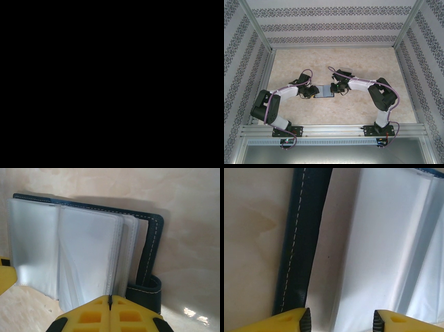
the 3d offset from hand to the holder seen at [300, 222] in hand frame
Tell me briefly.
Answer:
Looks like 1.8cm to the left, 4.3cm up and 1.1cm forward.
